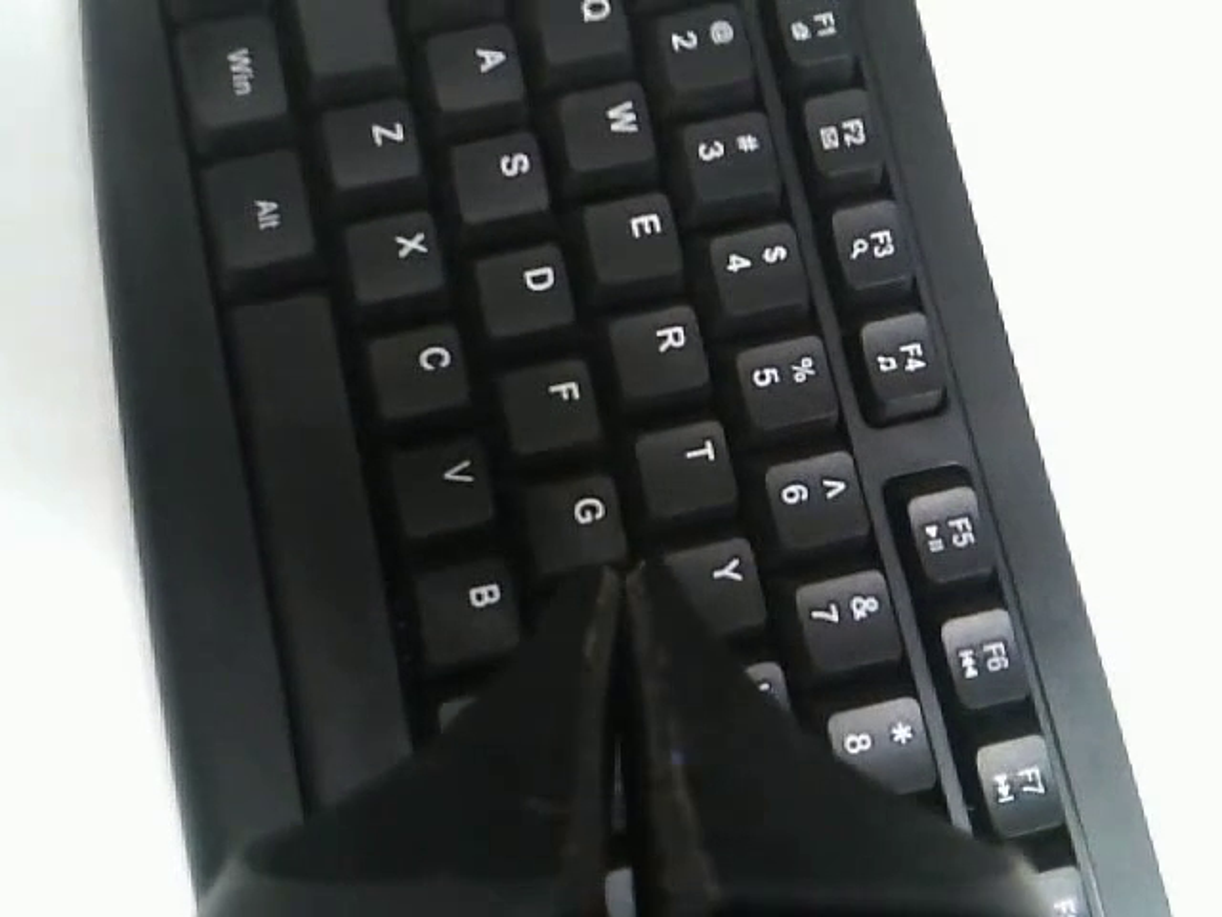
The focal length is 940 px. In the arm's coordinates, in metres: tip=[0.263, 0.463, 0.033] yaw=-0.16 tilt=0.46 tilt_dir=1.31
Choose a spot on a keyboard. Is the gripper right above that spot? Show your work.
Keyboard: pixel (537, 287)
Going straight down, the gripper lands at: (608, 655)
Error right in the image ≈ -0.013 m
Error up in the image ≈ 0.057 m
Image right, in the arm's axes = (cos(yaw), sin(yaw)) = (cos(-0.16), sin(-0.16)) = (0.987, -0.159)
Image up, in the arm's axes = (-sin(yaw), cos(yaw)) = (0.159, 0.987)
Move = error right * image right + error up * image up = -0.013 * (0.987, -0.159) + 0.057 * (0.159, 0.987) = (-0.004, 0.058) m
Target = tip + move = (0.263, 0.463) + (-0.004, 0.058) = (0.259, 0.521) m
Distance to move = sqrt((-0.004)^2 + 0.058^2) = 0.058 m
Lined up (within 0.02 m)? 0.058 >= 0.02, so no
